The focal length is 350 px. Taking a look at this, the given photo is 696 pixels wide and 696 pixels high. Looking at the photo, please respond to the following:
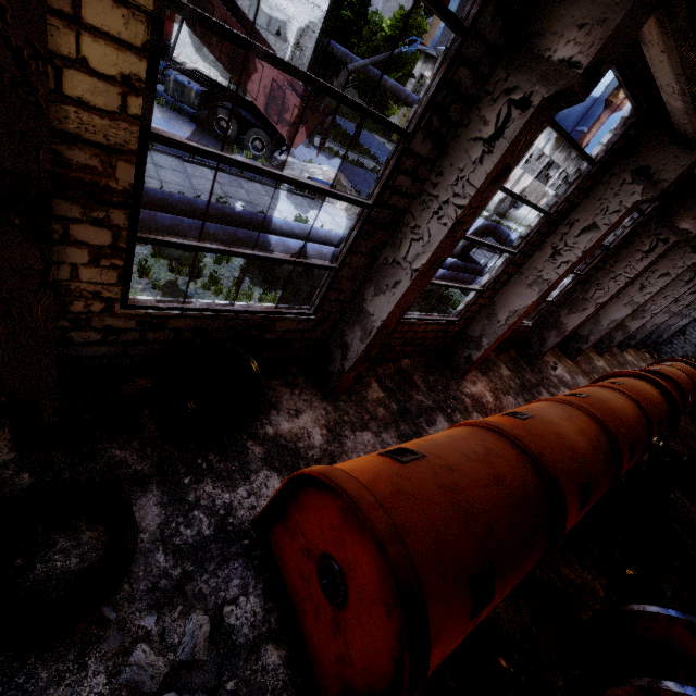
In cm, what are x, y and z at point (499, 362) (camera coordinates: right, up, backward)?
(513, -50, -1176)

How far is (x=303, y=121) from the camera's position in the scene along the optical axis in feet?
47.5

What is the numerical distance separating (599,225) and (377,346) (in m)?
5.33

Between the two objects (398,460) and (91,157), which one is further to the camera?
(398,460)

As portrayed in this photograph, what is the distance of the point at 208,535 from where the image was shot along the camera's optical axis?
4.36 meters

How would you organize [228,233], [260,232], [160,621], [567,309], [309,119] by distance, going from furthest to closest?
[309,119]
[567,309]
[260,232]
[228,233]
[160,621]

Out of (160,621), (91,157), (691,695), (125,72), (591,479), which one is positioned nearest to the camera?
(125,72)

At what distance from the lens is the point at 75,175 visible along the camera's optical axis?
10.0ft

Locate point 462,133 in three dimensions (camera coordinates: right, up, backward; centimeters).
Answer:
(149, 278, -451)

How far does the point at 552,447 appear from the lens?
5180 mm

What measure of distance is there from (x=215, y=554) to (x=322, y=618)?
60.6 inches

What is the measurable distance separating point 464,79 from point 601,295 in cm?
967

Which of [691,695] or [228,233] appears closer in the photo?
[691,695]

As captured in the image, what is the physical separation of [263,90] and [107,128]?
13926 mm

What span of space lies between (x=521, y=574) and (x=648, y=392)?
29.1ft

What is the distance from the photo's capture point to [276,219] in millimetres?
9391

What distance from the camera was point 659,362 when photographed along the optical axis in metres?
17.3

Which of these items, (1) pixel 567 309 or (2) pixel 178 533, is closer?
(2) pixel 178 533

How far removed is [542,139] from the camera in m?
38.2

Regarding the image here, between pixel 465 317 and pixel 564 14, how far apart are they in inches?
237

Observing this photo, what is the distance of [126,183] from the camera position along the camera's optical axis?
3.27m

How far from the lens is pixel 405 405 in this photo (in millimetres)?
7859

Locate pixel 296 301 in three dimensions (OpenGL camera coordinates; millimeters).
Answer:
(-1397, 1250, -9414)
